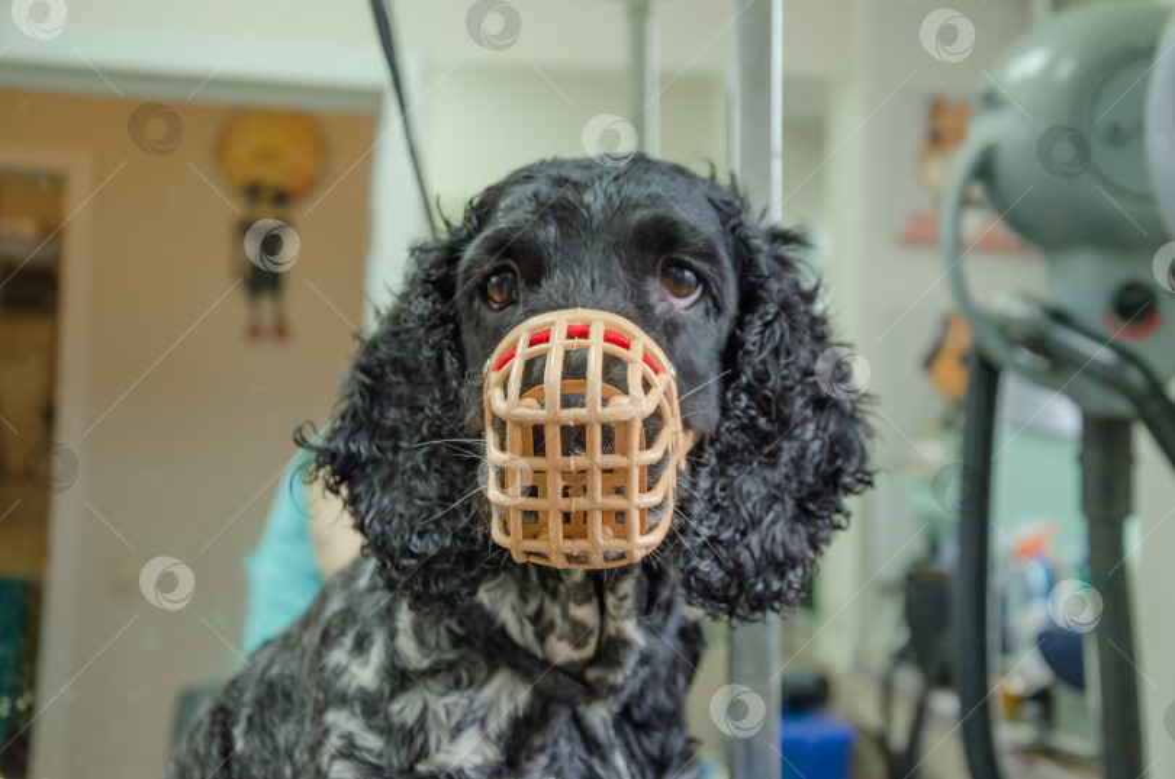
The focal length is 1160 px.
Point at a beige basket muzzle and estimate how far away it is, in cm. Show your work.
Position in the image: (582, 440)
Opposite edges: (576, 309), (585, 567)
Size in pixels = sqrt((585 - 576)**2 + (567 - 309)**2) = 258 px
Physical size ~ 12.0 cm
Distance from the camera = focal length * physical size / size in pixels = 1160 * 12.0 / 258 = 54.0 cm
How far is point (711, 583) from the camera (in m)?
0.685
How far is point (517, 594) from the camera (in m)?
0.713
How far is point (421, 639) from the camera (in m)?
0.709
